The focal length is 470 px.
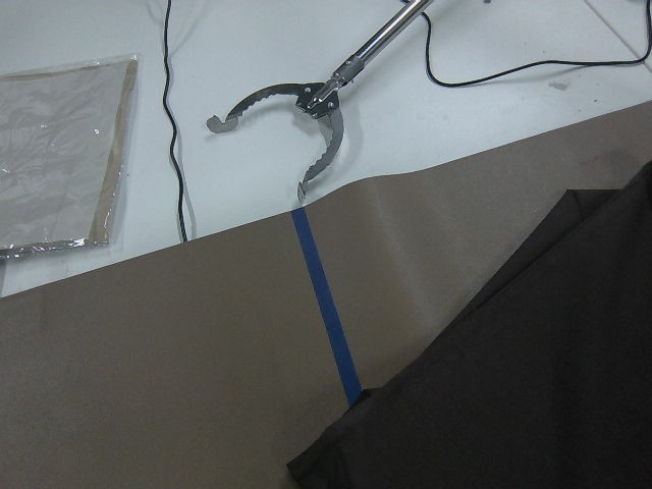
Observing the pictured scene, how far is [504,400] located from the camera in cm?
25.7

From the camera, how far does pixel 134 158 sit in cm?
53.5

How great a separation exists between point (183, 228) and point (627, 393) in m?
0.390

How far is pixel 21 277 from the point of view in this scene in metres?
0.475

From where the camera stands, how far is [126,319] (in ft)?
1.065

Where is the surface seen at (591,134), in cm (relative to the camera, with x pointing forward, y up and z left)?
(35.1, 8.3, -19.6)

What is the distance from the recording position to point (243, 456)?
0.273 meters

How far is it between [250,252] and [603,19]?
515mm

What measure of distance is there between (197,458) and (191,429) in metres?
0.017

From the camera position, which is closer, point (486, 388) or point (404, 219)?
point (486, 388)

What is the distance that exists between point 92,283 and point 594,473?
332mm

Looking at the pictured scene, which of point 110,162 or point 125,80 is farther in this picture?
point 125,80

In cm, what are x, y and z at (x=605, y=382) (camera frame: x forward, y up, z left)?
(25.3, -7.3, -15.0)

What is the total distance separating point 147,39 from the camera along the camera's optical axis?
2.087 ft

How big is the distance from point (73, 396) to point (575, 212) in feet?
1.151

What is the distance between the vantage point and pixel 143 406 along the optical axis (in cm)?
29.5

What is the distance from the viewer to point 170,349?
1.018 feet

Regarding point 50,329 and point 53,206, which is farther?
point 53,206

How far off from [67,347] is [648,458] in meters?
0.349

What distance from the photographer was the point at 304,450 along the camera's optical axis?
0.888 feet

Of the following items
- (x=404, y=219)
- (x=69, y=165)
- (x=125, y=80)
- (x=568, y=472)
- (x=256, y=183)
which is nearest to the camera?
(x=568, y=472)

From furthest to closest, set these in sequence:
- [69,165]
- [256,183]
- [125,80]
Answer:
[125,80]
[69,165]
[256,183]

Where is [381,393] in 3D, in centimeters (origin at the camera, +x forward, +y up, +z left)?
(27.1, -8.4, -3.1)
